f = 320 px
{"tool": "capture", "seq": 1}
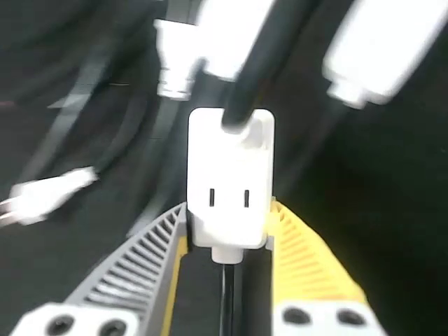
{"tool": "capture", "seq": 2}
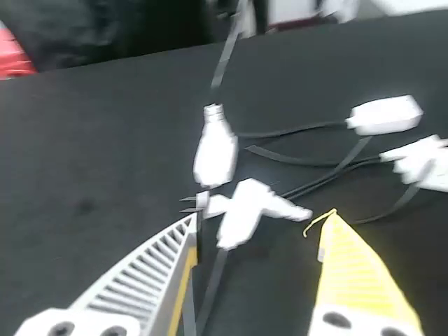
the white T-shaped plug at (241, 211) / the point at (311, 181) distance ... 8.2 cm
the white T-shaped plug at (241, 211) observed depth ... 26.5 cm
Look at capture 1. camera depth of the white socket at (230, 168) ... 11.9 cm
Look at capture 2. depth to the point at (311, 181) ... 30.2 cm
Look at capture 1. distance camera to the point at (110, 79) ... 19.9 cm
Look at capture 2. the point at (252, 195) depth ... 27.1 cm
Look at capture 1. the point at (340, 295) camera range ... 8.1 cm
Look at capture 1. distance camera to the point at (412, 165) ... 15.4 cm
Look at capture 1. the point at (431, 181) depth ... 15.1 cm
